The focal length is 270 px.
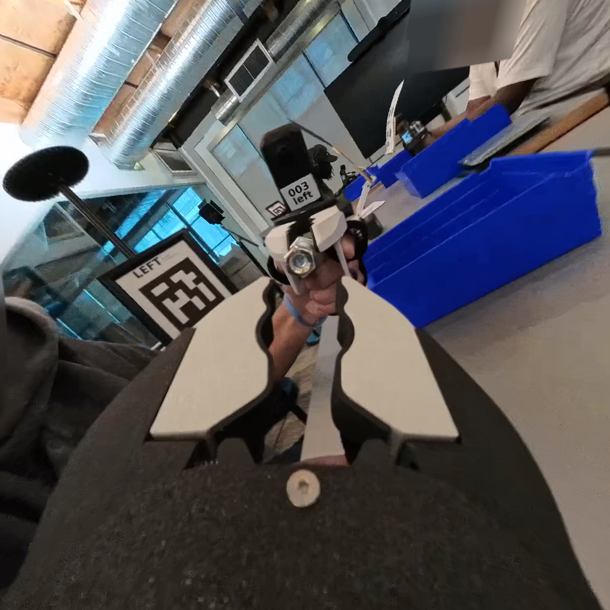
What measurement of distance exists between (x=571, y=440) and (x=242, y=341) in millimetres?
255

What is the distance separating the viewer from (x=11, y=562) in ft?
0.807

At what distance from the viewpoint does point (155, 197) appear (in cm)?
470.6

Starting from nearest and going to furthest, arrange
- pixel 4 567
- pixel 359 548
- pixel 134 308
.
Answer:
pixel 359 548 → pixel 4 567 → pixel 134 308

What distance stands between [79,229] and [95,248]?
398 millimetres

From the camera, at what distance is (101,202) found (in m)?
4.213

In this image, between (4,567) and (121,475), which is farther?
(4,567)

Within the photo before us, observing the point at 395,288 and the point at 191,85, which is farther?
the point at 191,85

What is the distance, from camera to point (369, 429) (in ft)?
0.222

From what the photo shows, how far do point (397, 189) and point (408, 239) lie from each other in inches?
37.13

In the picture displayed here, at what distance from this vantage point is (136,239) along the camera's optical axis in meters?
4.972

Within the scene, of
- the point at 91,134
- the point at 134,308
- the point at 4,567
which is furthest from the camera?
the point at 91,134

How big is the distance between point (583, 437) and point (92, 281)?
520.7 centimetres

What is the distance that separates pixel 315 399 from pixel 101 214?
5355 mm

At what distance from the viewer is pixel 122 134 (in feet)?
10.139

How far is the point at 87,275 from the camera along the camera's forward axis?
13.324 ft

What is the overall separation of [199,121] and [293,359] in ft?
17.757

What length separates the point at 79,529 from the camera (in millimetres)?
48

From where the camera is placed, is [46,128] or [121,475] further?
[46,128]

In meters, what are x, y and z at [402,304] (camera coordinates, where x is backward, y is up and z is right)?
(-0.382, 0.001, 0.137)

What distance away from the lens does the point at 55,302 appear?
3888mm

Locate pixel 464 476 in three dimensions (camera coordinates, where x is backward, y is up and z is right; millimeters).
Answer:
(-55, -34, 32)

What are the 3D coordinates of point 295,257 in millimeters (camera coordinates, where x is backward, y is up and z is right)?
(-172, 30, -6)
